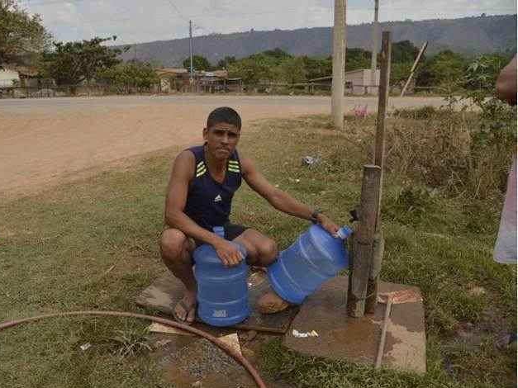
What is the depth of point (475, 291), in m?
3.33
